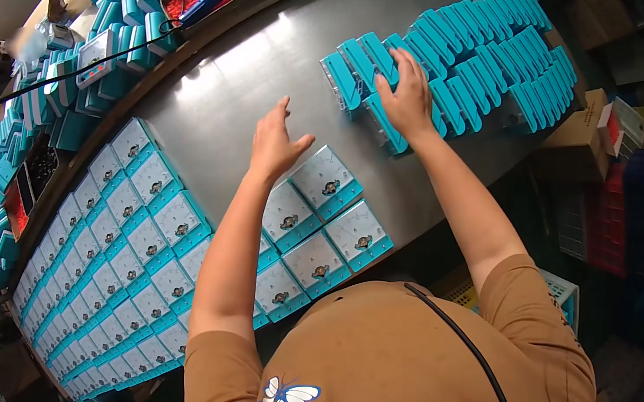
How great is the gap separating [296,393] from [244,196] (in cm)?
25.0

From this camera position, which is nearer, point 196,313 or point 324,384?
point 324,384

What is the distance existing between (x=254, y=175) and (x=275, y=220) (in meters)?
0.171

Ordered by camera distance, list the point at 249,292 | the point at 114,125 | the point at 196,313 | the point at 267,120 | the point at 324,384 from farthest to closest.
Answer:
the point at 114,125 > the point at 267,120 > the point at 249,292 > the point at 196,313 > the point at 324,384

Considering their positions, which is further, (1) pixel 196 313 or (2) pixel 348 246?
(2) pixel 348 246

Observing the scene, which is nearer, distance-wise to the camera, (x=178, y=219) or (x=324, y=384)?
(x=324, y=384)

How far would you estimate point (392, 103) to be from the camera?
1.168 feet

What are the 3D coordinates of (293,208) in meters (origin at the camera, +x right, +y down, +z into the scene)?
(-0.056, 0.014, 0.517)

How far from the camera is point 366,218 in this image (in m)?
0.521

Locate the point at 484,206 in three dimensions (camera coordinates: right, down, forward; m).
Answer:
(0.217, 0.002, 0.307)

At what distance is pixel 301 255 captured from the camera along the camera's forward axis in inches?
20.51

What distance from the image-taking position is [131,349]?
1.726 feet

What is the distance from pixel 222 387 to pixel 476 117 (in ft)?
1.916

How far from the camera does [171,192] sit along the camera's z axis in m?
0.516

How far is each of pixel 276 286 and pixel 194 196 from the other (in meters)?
0.263

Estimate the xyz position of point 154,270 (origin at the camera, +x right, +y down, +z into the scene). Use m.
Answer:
(-0.391, 0.157, 0.521)

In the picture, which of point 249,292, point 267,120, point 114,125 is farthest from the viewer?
point 114,125

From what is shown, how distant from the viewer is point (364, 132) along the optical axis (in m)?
0.563

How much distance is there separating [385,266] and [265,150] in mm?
384

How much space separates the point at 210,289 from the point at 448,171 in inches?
13.66

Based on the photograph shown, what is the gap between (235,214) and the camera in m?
0.337

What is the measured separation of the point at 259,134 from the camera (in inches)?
15.63

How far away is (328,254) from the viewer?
0.521 m
